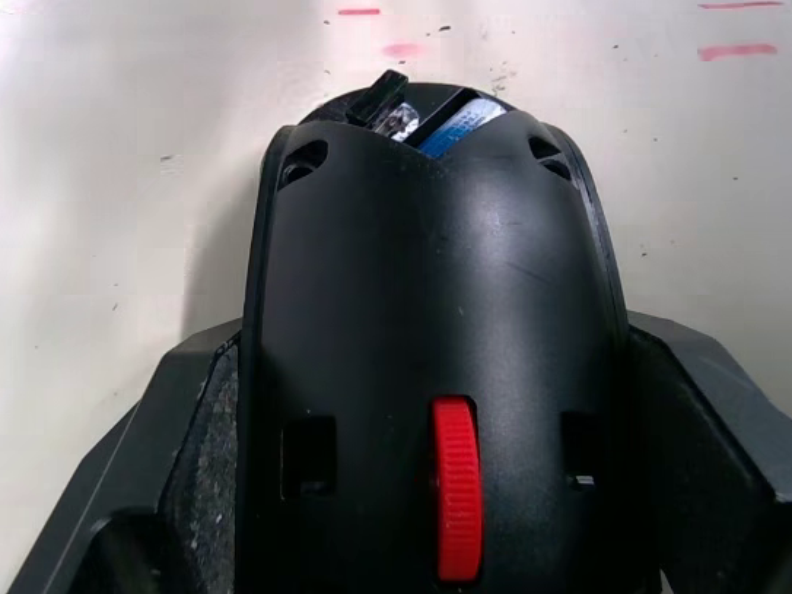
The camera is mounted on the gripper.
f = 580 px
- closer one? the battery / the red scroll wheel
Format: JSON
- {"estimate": "red scroll wheel"}
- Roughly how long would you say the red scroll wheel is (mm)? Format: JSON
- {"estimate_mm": 22}
